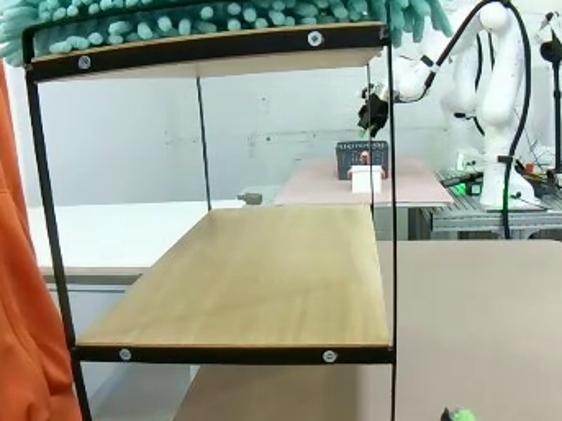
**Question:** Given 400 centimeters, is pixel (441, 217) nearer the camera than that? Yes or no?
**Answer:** yes

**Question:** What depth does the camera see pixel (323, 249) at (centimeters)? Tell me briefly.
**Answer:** Looks like 52.8 centimeters.

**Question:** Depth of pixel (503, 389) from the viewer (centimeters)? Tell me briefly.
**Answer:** Somewhere near 56.5 centimeters.

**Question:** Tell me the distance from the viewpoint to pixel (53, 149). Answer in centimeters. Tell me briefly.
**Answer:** Maybe 210.6 centimeters.

